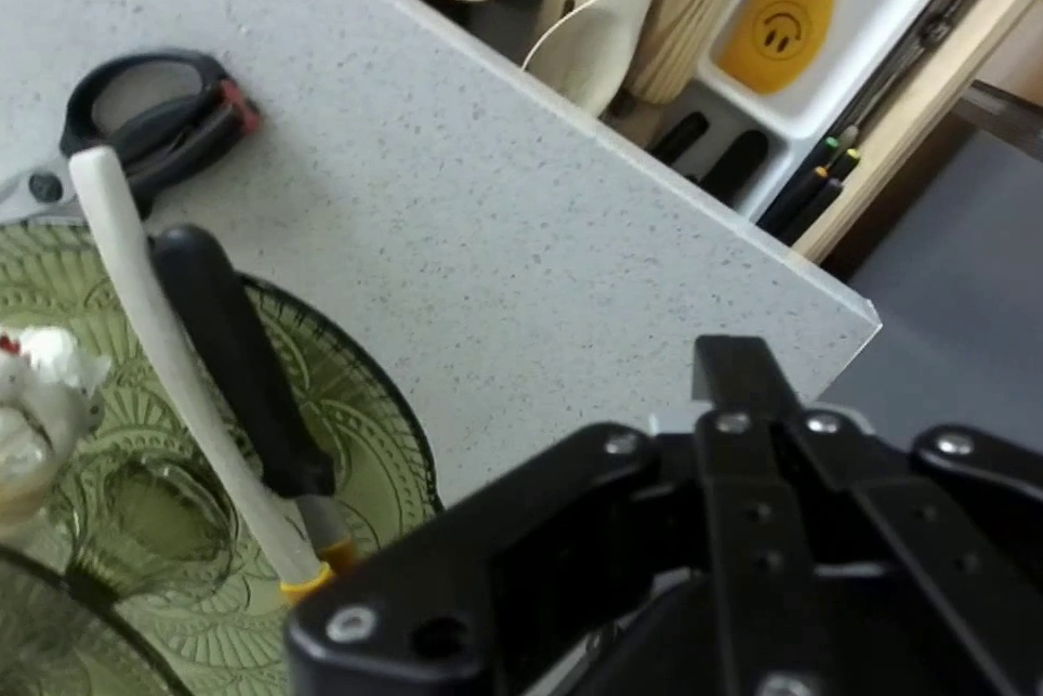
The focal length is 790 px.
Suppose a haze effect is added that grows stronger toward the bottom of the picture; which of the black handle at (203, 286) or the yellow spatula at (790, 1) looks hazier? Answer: the black handle
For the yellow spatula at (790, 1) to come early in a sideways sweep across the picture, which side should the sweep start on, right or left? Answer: right
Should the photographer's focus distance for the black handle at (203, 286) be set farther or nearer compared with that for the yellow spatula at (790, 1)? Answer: nearer
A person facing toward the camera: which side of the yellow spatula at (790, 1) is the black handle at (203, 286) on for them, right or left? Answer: right
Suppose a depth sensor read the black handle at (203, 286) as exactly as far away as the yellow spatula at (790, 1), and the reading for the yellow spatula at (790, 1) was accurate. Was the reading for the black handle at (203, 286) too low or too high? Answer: too high
